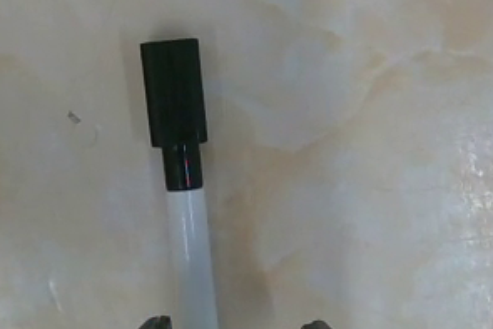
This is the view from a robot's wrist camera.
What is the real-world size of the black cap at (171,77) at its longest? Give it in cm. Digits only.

2.3

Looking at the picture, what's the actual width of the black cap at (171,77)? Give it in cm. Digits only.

1.2

